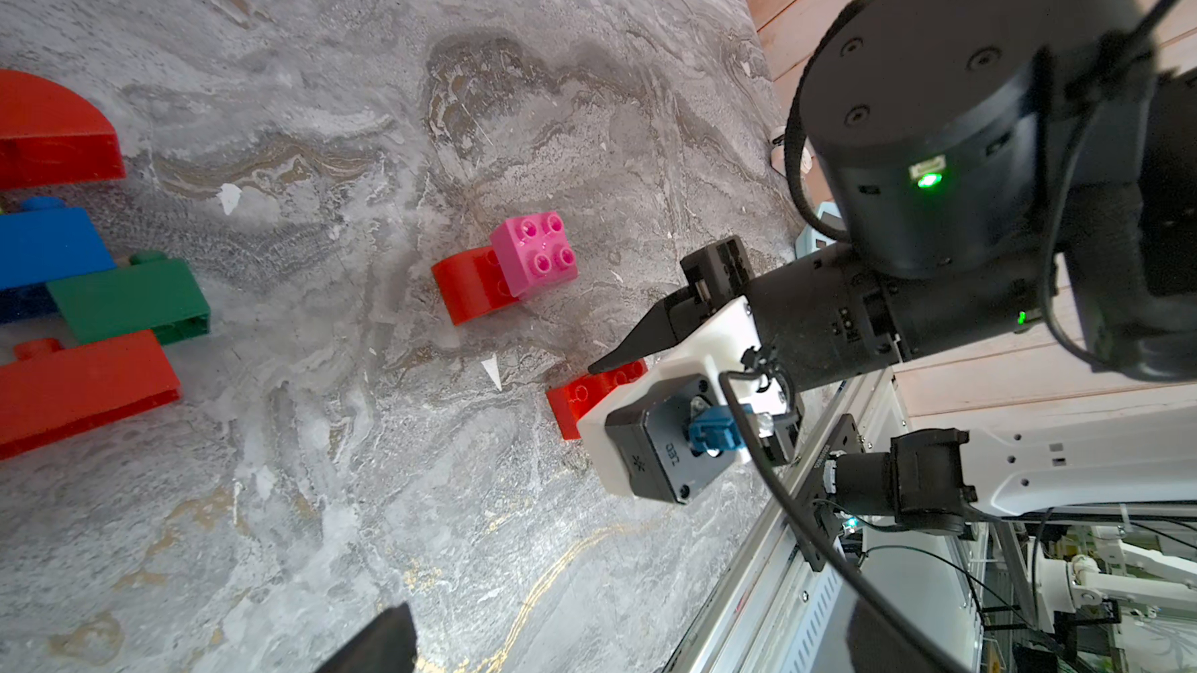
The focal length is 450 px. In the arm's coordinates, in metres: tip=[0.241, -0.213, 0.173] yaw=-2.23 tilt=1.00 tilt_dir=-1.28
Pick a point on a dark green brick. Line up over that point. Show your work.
Dark green brick: pixel (129, 302)
Spot straight below the gripper: (401, 561)
Error right in the picture ≈ -0.101 m
Error up in the picture ≈ 0.080 m
Picture right, in the arm's axes = (cos(yaw), sin(yaw)) = (cos(-2.23), sin(-2.23)) = (-0.612, -0.790)
Picture up, in the arm's axes = (-sin(yaw), cos(yaw)) = (0.790, -0.612)
Move = error right · picture right + error up · picture up = -0.101 · (-0.612, -0.790) + 0.080 · (0.790, -0.612) = (0.125, 0.031) m
Target = tip + move = (0.241, -0.213) + (0.125, 0.031) = (0.366, -0.182) m
Distance to move = √(0.125² + 0.031²) = 0.129 m
Already lined up (within 0.02 m)? 0.129 ≥ 0.02, so no
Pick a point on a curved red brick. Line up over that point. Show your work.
Curved red brick: pixel (466, 291)
Spot straight below the gripper: (401, 561)
Error right in the picture ≈ 0.009 m
Error up in the picture ≈ 0.122 m
Picture right, in the arm's axes = (cos(yaw), sin(yaw)) = (cos(-2.23), sin(-2.23)) = (-0.612, -0.790)
Picture up, in the arm's axes = (-sin(yaw), cos(yaw)) = (0.790, -0.612)
Move = error right · picture right + error up · picture up = 0.009 · (-0.612, -0.790) + 0.122 · (0.790, -0.612) = (0.091, -0.082) m
Target = tip + move = (0.241, -0.213) + (0.091, -0.082) = (0.332, -0.295) m
Distance to move = √(0.091² + (-0.082)²) = 0.122 m
Already lined up (within 0.02 m)? 0.122 ≥ 0.02, so no
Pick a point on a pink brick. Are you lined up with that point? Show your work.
Pink brick: pixel (535, 253)
Spot straight below the gripper: (401, 561)
Error right in the picture ≈ 0.025 m
Error up in the picture ≈ 0.132 m
Picture right, in the arm's axes = (cos(yaw), sin(yaw)) = (cos(-2.23), sin(-2.23)) = (-0.612, -0.790)
Picture up, in the arm's axes = (-sin(yaw), cos(yaw)) = (0.790, -0.612)
Move = error right · picture right + error up · picture up = 0.025 · (-0.612, -0.790) + 0.132 · (0.790, -0.612) = (0.089, -0.101) m
Target = tip + move = (0.241, -0.213) + (0.089, -0.101) = (0.330, -0.314) m
Distance to move = √(0.089² + (-0.101)²) = 0.135 m
Lined up (within 0.02 m)? 0.135 ≥ 0.02, so no
